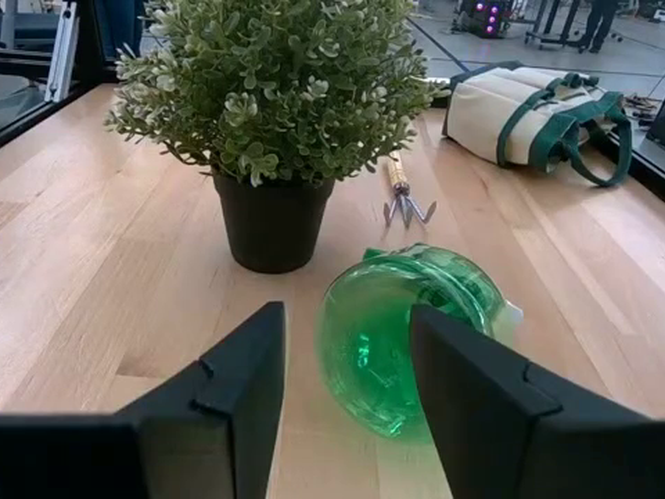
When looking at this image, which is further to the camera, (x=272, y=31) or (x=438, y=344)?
(x=272, y=31)

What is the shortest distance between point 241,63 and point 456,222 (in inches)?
10.33

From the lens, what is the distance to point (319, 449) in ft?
0.714

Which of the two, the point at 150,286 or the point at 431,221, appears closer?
the point at 150,286

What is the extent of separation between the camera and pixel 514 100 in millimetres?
499

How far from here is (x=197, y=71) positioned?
0.211 meters

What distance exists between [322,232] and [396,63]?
168 millimetres

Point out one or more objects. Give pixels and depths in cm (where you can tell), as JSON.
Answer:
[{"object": "green plastic spray bottle", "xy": [403, 340]}, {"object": "short wooden-handled rake", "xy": [403, 196], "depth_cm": 44.0}]

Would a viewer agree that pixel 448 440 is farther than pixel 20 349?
No

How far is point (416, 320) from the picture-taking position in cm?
10.1

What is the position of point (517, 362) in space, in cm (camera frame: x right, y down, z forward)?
(3.0, 1.9, 7.5)

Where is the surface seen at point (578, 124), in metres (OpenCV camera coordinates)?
(0.263, -0.134, 0.491)

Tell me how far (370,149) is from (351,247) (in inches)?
5.17

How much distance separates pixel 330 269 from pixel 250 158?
0.477ft

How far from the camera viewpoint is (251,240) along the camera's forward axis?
1.003ft

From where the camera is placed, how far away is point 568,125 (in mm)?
477

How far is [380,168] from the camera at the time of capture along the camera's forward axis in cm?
49.1

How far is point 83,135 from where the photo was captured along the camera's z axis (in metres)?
0.496
